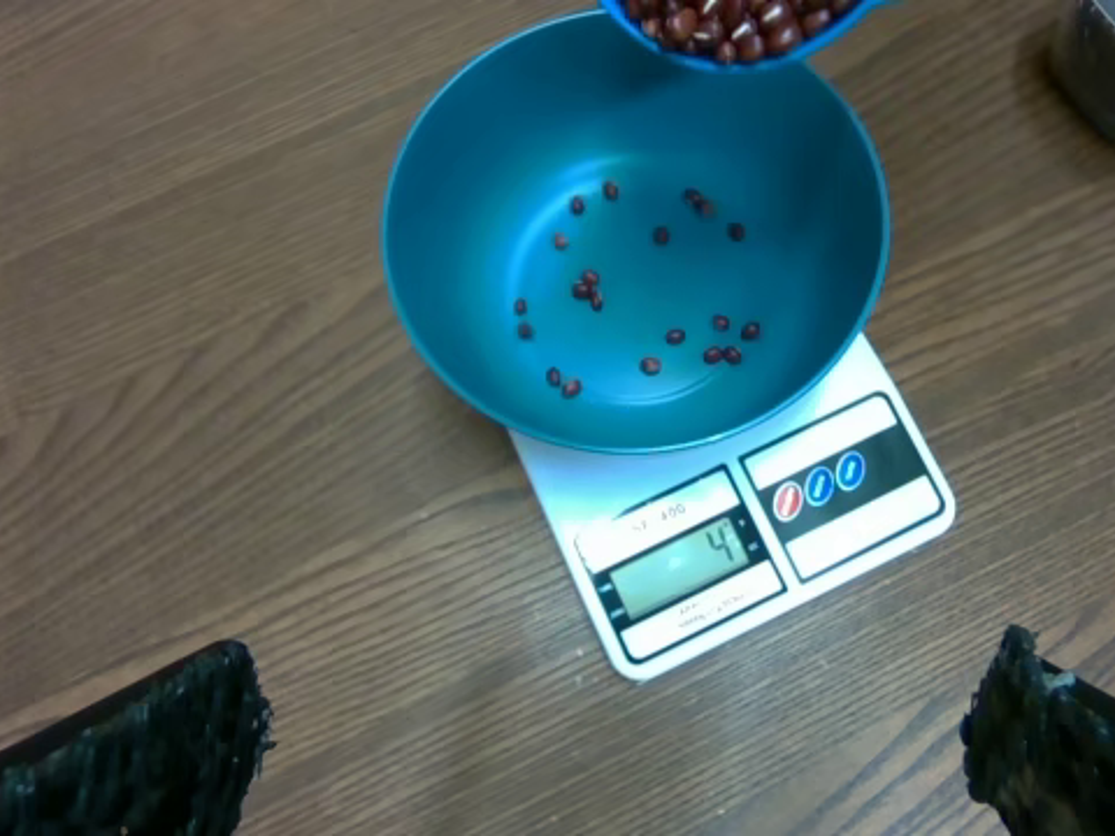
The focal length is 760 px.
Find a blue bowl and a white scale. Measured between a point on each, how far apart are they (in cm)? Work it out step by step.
Blue bowl: at (570, 114), depth ≈ 30.4 cm
White scale: at (714, 532), depth ≈ 30.0 cm
Offset across the image ≈ 17.8 cm
Depth offset = 30.4 - 30.0 = 0.4 cm
Total distance = sqrt(offset across the image^2 + depth offset^2) = sqrt(17.8^2 + 0.4^2) = 17.8 cm
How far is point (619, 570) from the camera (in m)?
0.296
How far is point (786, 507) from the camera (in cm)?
30.2
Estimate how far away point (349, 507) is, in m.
0.325
